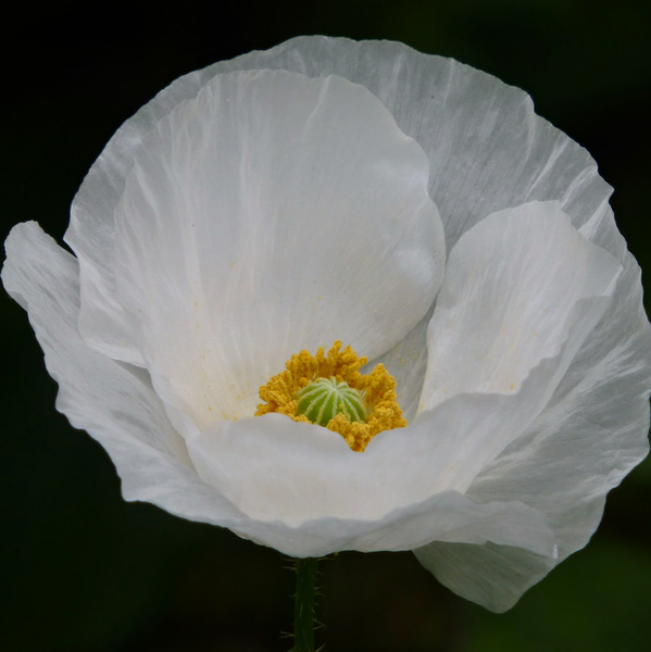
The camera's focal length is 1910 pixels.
How far is the crinkled petal near (423, 107) from where the picture was taken? Round it. Tell me briefly.
26 centimetres, roughly.
Can you estimate how far the ring of stamens near (338, 373) is from the crinkled petal near (423, 107)? Round it. Tell me briefly.
Looks like 4 centimetres.
camera to the ring of stamens distance pls
Round it. Tell me briefly.
About 26 centimetres from the camera.
What depth would a depth sensor at the camera report for the green seed pod? Round it. Tell me briefly.
25 centimetres.
If you measured straight from point (477, 527) to the green seed pod near (330, 401) with a ruler, what would you get? Round it. Tell me briefly.
Around 4 centimetres.
What's the range from the camera to point (449, 556)? Round it. Tell me briefly.
Estimated at 24 centimetres.
